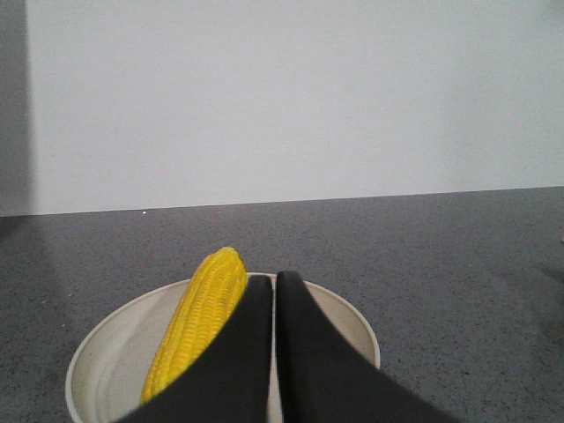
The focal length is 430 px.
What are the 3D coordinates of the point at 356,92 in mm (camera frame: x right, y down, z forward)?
(123, -148, 635)

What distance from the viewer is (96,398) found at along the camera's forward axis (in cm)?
24.5

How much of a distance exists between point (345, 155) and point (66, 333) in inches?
17.86

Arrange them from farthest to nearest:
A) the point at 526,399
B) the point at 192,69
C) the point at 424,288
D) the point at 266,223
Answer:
the point at 192,69, the point at 266,223, the point at 424,288, the point at 526,399

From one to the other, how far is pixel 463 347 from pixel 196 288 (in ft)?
0.645

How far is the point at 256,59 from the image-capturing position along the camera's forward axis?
61.0 cm

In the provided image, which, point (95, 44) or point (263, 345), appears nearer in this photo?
point (263, 345)

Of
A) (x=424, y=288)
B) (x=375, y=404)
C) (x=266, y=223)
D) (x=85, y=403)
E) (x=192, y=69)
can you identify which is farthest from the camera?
(x=192, y=69)

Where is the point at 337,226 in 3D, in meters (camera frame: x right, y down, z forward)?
(0.083, 0.041, 0.546)

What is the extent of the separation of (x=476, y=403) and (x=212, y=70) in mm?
503

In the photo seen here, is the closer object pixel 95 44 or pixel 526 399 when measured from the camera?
pixel 526 399

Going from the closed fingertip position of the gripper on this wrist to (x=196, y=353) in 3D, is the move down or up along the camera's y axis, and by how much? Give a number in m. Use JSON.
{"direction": "down", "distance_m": 0.061}

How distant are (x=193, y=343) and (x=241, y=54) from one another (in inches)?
17.75

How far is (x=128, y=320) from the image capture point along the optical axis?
318 millimetres

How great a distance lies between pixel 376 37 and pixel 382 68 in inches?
1.70

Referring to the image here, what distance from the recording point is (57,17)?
57.2 centimetres

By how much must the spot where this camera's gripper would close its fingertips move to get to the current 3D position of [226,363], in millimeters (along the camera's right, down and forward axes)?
(-8, -1, -46)

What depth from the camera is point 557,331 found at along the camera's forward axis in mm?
329

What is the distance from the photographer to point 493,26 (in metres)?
0.620

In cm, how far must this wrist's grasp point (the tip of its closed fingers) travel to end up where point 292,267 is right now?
32.3

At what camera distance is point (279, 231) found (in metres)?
0.534

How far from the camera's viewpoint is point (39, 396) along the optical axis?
10.75 inches

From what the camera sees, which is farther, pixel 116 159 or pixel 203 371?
pixel 116 159

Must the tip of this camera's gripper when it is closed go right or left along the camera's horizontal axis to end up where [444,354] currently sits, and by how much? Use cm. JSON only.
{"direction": "right", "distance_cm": 12.0}

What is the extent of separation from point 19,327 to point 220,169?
0.357 meters

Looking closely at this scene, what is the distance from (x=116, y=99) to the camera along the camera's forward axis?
0.609 m

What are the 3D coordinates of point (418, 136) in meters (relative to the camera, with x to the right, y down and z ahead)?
(0.222, -0.088, 0.660)
